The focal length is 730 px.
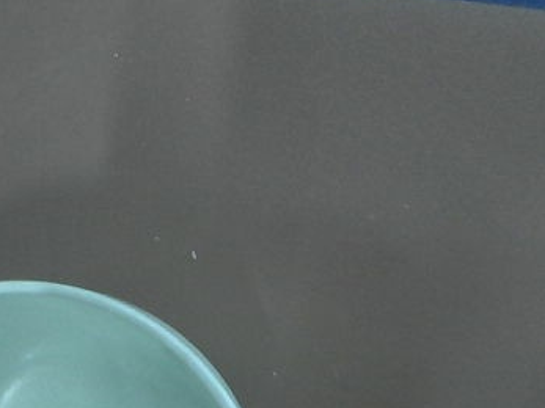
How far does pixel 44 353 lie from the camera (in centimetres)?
22.7

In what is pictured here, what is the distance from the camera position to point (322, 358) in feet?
0.776

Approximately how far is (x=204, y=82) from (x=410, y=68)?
0.222 feet

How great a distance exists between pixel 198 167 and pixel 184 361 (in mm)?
66

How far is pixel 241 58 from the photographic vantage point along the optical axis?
24.0 centimetres

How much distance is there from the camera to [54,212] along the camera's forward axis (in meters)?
0.244

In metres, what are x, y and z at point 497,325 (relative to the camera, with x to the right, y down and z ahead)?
(0.071, 0.039, 0.233)

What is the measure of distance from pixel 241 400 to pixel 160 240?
5.9cm

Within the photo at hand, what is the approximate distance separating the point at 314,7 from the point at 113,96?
7.3cm

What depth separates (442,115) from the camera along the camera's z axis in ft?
0.769

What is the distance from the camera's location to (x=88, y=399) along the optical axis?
228mm

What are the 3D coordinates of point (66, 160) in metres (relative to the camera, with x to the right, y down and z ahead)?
(-0.069, -0.015, 0.244)

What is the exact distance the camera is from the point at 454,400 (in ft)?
0.765

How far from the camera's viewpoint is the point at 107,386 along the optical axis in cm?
22.8

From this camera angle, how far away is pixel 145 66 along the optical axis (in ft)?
0.794

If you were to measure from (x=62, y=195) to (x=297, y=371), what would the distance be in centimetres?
9.8

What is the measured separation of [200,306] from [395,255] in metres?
0.066

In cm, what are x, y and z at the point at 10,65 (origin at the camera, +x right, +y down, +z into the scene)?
(-8.9, -4.7, 24.5)
